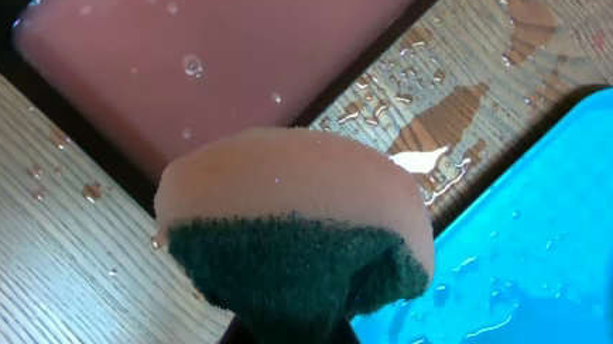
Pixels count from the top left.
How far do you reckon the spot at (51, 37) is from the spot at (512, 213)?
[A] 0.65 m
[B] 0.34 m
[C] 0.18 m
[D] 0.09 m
[B] 0.34 m
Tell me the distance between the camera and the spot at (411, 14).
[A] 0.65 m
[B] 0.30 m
[B] 0.30 m
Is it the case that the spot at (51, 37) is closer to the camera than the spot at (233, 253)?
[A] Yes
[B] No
[B] No
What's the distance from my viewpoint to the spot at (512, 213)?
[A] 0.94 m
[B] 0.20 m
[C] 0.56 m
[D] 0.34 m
[D] 0.34 m
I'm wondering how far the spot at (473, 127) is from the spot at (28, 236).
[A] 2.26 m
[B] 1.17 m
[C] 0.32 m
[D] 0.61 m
[C] 0.32 m
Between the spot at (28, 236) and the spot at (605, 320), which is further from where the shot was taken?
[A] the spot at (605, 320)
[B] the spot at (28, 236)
[A] the spot at (605, 320)
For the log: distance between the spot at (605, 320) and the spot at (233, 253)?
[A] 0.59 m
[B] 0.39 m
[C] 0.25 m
[B] 0.39 m
